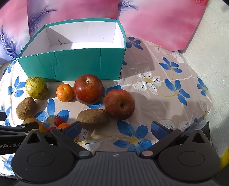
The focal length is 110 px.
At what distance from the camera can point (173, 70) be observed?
0.358 m

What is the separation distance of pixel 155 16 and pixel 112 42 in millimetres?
232

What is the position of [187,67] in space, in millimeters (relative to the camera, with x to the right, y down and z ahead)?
(319, -131, 386)

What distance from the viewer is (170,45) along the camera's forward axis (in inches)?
16.21

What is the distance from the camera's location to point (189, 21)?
0.912ft

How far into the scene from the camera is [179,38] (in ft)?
1.183

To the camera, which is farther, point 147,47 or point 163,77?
point 147,47

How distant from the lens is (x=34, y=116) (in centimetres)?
21.5

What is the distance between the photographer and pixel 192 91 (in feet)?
1.054

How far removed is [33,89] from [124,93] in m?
0.214

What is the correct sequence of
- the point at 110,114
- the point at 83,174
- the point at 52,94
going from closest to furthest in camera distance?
the point at 83,174
the point at 110,114
the point at 52,94

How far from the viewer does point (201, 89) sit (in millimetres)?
337

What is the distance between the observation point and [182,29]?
0.324 meters

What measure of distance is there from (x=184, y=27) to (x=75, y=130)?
513 mm

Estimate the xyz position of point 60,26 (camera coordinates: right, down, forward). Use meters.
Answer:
(-0.204, -0.259, 0.293)

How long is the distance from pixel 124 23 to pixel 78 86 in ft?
1.331

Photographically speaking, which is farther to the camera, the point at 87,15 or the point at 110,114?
the point at 87,15
